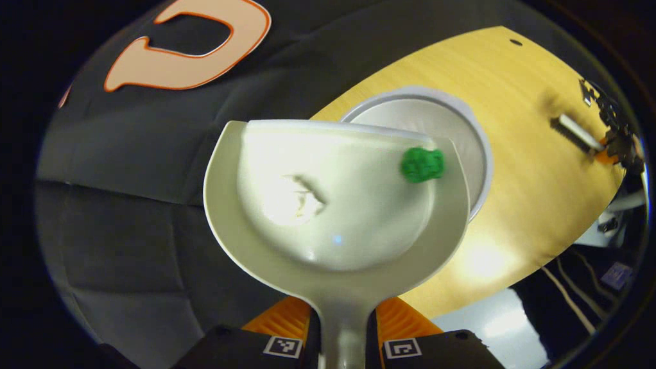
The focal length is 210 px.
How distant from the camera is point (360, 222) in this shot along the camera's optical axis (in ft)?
0.517

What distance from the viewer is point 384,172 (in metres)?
0.169

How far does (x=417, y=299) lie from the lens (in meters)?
0.360

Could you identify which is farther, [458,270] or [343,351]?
[458,270]

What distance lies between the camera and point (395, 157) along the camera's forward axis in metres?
0.171

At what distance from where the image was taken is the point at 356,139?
0.172 meters

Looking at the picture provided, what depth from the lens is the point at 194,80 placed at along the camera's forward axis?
247 millimetres

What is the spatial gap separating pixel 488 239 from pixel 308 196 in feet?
1.301

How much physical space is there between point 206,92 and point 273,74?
0.129 metres

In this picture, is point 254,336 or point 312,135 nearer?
point 254,336

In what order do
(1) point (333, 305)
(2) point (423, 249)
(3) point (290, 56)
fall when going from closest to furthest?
(1) point (333, 305) → (2) point (423, 249) → (3) point (290, 56)

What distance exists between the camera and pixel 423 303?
1.145 feet

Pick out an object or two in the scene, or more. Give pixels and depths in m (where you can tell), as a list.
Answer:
- dustpan [334, 219]: 0.159 m
- worktop [527, 161]
- open white garbage bin [475, 154]

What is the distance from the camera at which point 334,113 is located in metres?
0.508

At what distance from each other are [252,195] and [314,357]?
0.139 m

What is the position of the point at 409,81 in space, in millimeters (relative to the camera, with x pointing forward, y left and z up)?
(496, -230, 347)

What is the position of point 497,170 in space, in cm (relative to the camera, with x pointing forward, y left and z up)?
(33.5, -36.7, 4.6)

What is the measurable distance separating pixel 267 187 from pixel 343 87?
389 mm
